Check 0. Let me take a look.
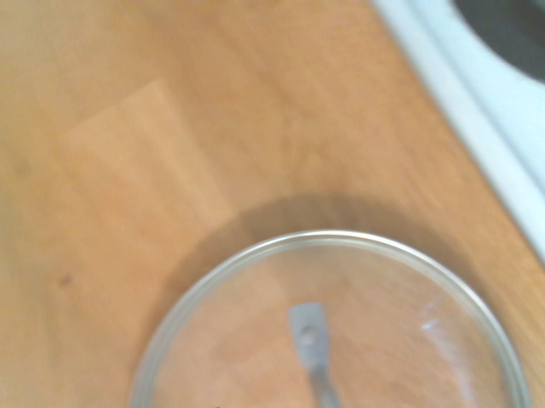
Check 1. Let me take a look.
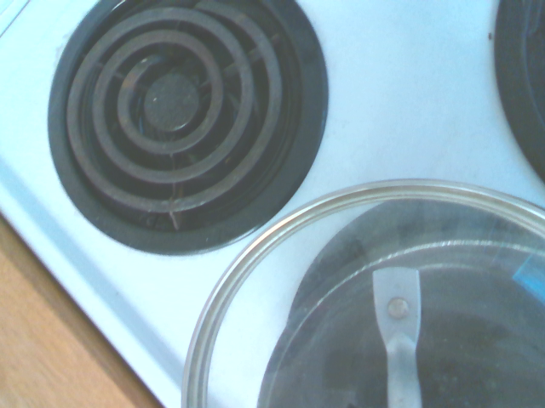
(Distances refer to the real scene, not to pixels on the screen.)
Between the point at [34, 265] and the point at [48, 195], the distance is 0.046 meters.
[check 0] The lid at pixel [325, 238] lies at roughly 0.220 meters from the camera.
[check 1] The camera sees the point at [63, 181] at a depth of 0.330 meters.
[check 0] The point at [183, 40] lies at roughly 0.239 meters from the camera.
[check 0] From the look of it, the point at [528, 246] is 0.220 meters from the camera.
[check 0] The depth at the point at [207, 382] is 0.215 meters.
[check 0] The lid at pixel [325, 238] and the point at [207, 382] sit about 0.077 meters from each other.
